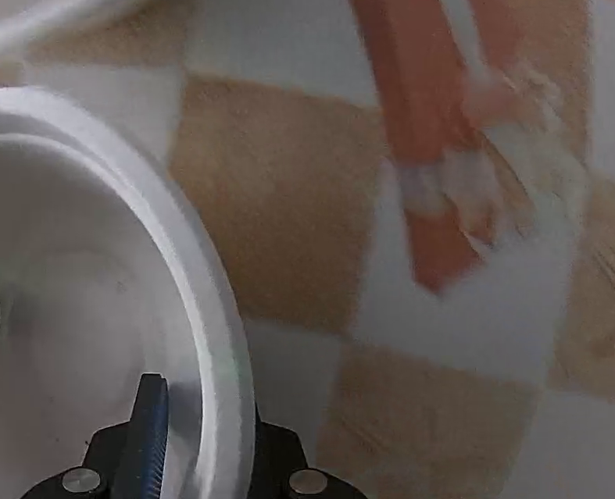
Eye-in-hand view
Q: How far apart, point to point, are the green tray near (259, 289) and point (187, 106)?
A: Green tray not found
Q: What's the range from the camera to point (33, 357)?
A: Roughly 13.1 centimeters
